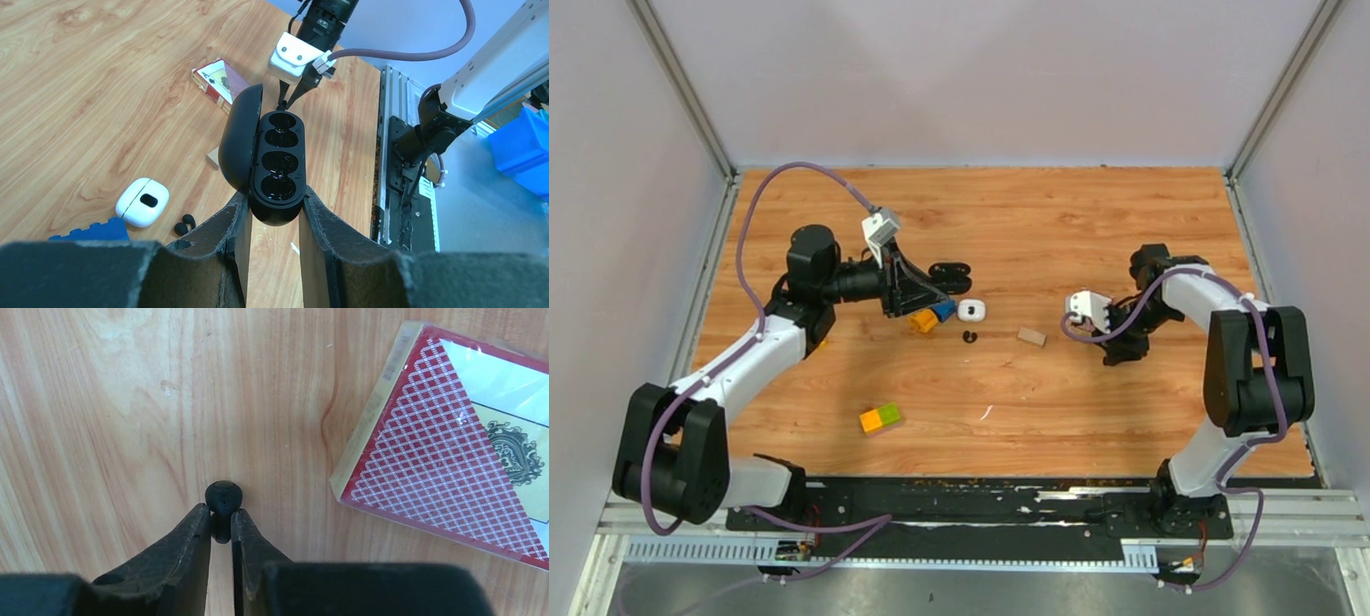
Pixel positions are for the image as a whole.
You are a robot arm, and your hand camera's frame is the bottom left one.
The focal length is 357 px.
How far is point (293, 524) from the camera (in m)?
0.16
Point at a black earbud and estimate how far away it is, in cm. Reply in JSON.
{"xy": [223, 497], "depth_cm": 14.8}
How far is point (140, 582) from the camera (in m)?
0.07
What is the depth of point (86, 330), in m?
0.14
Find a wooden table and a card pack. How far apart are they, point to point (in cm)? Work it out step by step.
Wooden table: at (53, 400), depth ≈ 14.8 cm
Card pack: at (466, 474), depth ≈ 12.1 cm
Offset in the image plane ≈ 15.9 cm
Depth offset = 14.8 - 12.1 = 2.7 cm
Distance = √(offset in the image plane² + depth offset²) = √(15.9² + 2.7²) = 16.1 cm
